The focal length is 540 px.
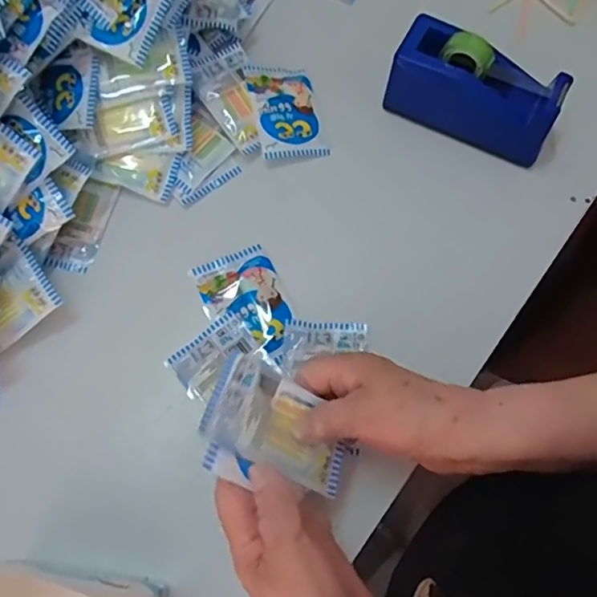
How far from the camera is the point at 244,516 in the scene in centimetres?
31.5

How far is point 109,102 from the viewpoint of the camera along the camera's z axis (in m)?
0.46

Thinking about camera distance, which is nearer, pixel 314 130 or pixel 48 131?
pixel 48 131

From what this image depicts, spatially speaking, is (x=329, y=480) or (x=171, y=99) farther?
(x=171, y=99)

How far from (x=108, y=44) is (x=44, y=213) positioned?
146 millimetres

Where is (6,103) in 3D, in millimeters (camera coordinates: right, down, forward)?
(-216, -144, 401)

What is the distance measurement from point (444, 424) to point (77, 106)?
1.255 ft

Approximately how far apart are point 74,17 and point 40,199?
149 millimetres

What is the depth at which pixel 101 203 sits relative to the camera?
1.570ft

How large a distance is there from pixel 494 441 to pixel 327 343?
161 mm

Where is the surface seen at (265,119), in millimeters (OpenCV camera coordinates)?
(-30, -163, 495)

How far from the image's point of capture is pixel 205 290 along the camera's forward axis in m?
0.45

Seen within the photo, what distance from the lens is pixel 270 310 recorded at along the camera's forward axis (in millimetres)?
444

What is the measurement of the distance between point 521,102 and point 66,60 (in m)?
0.39

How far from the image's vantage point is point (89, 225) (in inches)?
18.44

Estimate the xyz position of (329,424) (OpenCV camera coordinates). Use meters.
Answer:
(0.019, 0.077, 0.334)

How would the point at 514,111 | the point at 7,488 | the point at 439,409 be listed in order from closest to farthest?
the point at 439,409 < the point at 7,488 < the point at 514,111

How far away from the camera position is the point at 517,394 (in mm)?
320

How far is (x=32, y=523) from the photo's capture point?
0.41 m

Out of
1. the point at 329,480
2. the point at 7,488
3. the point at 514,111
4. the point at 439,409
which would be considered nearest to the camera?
the point at 439,409

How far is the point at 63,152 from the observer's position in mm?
427

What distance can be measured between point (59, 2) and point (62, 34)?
28 millimetres
